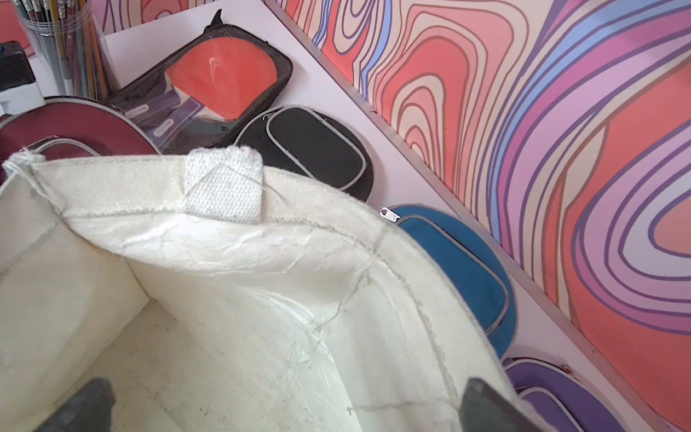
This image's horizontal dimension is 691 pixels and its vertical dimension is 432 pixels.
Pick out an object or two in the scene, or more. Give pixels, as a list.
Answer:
- cream canvas bag (230, 346)

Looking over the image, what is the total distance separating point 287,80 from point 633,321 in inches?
20.80

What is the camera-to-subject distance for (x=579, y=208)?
0.49m

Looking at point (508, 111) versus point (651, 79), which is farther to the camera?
point (508, 111)

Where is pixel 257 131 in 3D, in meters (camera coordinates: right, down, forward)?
(-0.128, -0.113, 0.503)

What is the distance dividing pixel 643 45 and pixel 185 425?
51.5 cm

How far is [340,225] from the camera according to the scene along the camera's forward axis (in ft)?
0.56

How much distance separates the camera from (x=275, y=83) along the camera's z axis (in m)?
0.56

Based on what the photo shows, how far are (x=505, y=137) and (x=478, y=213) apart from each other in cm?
12.3

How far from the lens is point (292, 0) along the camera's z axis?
67.5cm

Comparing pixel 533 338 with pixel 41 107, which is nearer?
pixel 41 107

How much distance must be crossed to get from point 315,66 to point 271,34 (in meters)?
0.10

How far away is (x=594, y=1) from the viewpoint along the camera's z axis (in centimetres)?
38.7

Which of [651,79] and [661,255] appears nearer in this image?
[651,79]

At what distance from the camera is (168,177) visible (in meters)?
0.16

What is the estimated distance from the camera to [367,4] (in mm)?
565

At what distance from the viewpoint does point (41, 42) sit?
37.6 centimetres

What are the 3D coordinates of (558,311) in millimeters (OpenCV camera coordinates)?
(279, 118, 562)
